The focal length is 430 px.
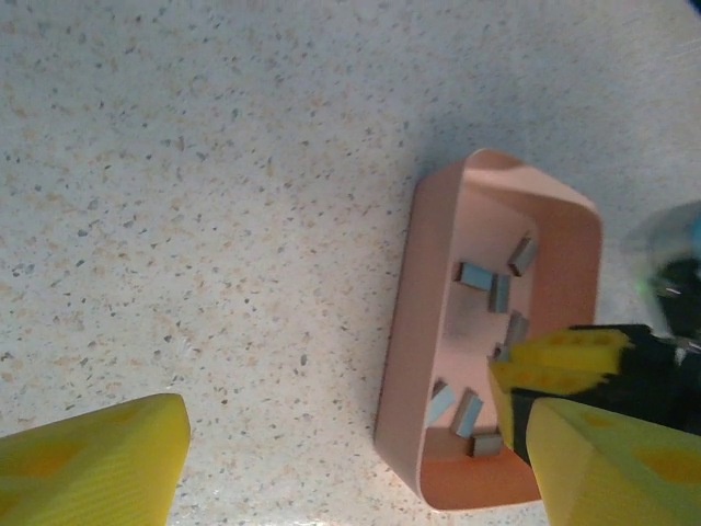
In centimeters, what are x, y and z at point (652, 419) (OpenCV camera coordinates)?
(10.9, 5.6, 15.2)

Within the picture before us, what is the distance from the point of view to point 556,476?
8.1cm

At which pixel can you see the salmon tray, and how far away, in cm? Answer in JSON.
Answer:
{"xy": [401, 329], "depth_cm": 22.6}

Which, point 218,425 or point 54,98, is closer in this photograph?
point 54,98

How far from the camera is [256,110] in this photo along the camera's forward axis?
0.197 metres

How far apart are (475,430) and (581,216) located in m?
0.153

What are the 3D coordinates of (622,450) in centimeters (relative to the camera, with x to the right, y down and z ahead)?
(4.3, 3.0, 6.6)

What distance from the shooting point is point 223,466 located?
18.8 cm

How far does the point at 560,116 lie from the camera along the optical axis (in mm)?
323

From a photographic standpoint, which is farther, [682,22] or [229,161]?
[682,22]

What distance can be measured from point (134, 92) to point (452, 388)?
22.6 centimetres

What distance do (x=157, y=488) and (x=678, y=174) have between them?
52.9cm

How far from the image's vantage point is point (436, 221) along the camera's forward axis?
0.711 ft

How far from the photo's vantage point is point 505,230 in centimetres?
28.4

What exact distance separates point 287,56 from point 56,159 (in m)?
0.111

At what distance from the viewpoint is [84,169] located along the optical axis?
16.1 cm

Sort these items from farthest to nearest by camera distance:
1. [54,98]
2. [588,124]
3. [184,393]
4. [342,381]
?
[588,124]
[342,381]
[184,393]
[54,98]

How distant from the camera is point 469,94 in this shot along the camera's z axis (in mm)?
270
